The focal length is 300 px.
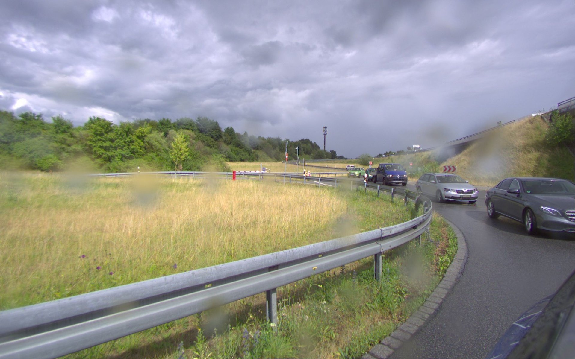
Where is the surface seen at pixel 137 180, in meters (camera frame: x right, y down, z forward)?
(-14.50, 0.43, 29.53)

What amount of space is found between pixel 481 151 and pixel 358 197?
21895 millimetres

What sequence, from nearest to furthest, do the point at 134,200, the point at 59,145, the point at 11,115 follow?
1. the point at 134,200
2. the point at 59,145
3. the point at 11,115

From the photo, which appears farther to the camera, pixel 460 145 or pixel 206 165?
pixel 460 145

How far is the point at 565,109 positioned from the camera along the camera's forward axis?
27464mm

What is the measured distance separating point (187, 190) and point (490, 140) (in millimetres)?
32368

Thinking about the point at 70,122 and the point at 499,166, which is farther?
the point at 70,122

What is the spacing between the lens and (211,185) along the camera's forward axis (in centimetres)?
2629

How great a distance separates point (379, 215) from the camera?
11.0 metres

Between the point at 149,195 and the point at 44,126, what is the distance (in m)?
44.2

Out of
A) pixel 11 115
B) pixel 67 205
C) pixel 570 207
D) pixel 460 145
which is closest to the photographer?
pixel 570 207

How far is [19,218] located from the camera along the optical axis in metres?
10.7

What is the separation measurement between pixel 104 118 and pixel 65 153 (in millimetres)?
11743

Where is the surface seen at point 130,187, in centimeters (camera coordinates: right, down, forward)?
(-1284, 93, 2487)

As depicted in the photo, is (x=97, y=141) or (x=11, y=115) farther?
(x=11, y=115)

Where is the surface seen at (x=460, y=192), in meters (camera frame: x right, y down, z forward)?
(8.59, 0.77, 14.44)

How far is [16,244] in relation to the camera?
7010mm

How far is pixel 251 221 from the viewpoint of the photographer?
887 cm

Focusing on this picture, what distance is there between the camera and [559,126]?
2386 centimetres

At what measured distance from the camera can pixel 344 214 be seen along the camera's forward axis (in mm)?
11244

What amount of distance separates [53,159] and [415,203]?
51315mm

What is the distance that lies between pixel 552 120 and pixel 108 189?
120 ft

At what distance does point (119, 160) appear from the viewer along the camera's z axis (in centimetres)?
4810
